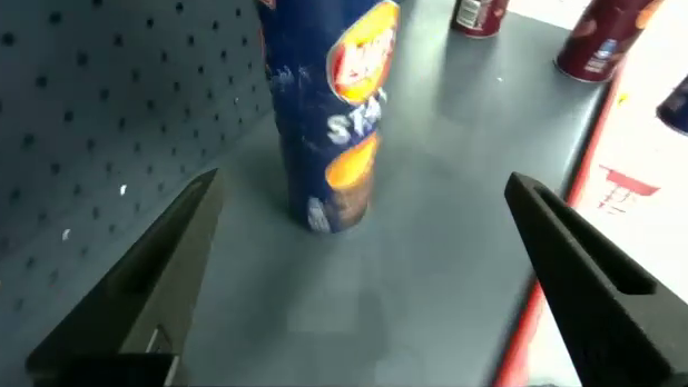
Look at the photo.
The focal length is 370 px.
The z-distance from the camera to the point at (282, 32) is 166 millimeters.
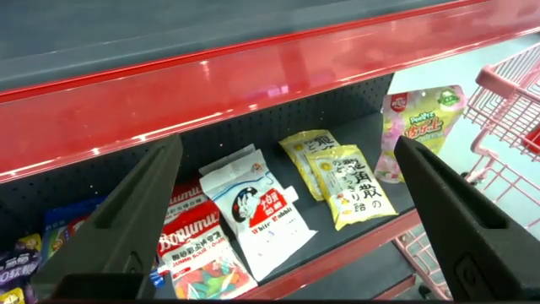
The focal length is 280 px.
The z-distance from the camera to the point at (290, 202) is 544 millimeters.
